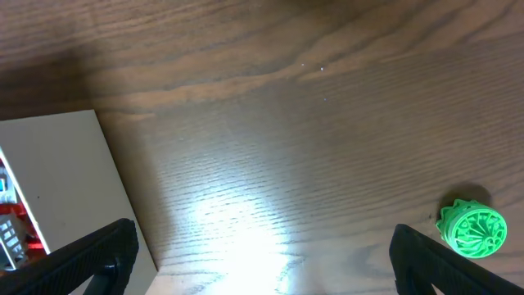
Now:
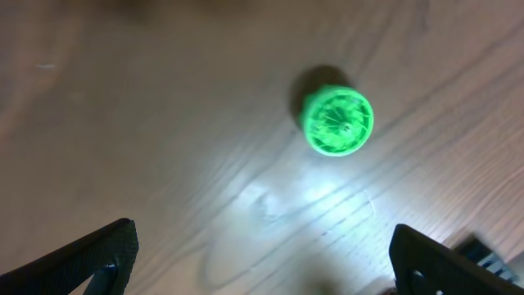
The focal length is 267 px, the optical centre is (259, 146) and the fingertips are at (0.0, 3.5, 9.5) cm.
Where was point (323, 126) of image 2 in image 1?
[465, 234]
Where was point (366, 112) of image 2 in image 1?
[499, 235]
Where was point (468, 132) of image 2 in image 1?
out of view
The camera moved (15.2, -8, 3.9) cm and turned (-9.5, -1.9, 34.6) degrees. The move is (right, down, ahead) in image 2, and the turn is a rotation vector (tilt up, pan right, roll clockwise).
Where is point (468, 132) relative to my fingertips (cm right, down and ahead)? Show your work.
Match in image 1: out of view, so can't triangulate
Depth ≈ 22.8 cm
Right of the camera ≈ 18.1 cm
Down from the camera ≈ -1.2 cm
From the fingertips = (right, down, depth) - fingertips = (18.1, -1.2, 22.8) - (0.0, 3.5, 9.5) = (18.1, -4.7, 13.3) cm
Between the fingers? no
